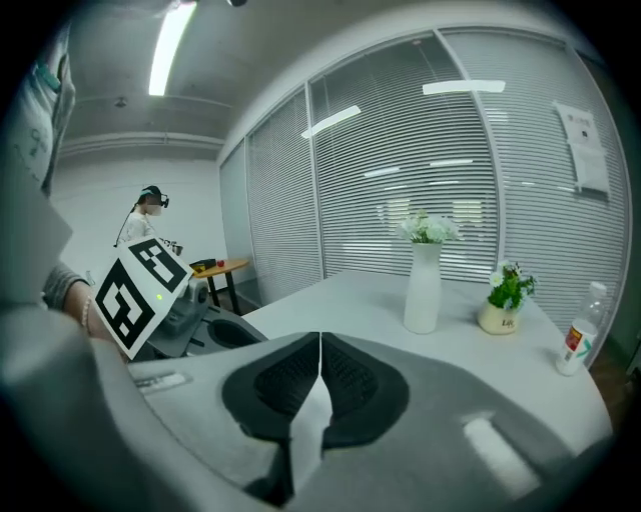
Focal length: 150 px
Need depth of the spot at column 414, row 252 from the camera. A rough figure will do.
0.4m
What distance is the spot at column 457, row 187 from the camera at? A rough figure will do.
0.6m
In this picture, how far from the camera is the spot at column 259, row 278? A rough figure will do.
1.9m
